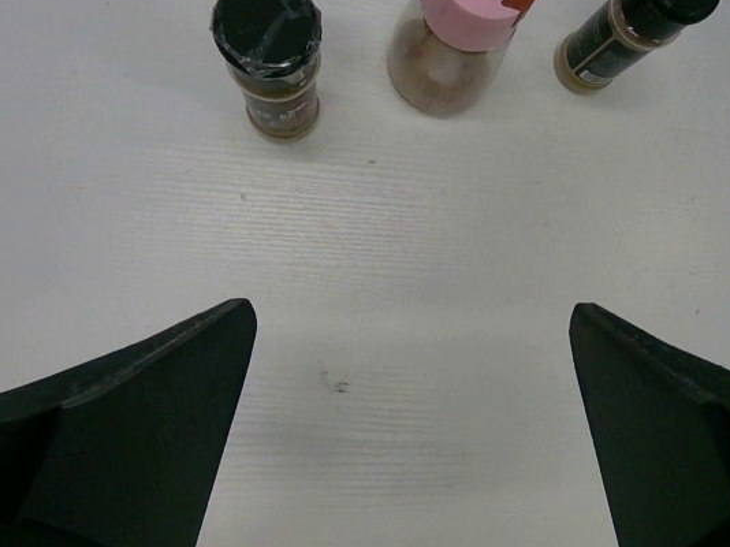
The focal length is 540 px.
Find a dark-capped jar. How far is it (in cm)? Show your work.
Location: (269, 58)
Opposite edges: (223, 56), (320, 56)
Apparent size = 320 − 223 = 97 px
True size ≈ 3.7 cm
Depth = focal length × true size ÷ apparent size = 540 × 3.7 ÷ 97 = 20.6 cm
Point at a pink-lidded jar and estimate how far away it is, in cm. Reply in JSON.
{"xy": [465, 10], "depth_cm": 21.5}
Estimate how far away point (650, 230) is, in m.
0.342
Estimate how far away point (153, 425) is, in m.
0.096
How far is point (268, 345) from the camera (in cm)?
29.3
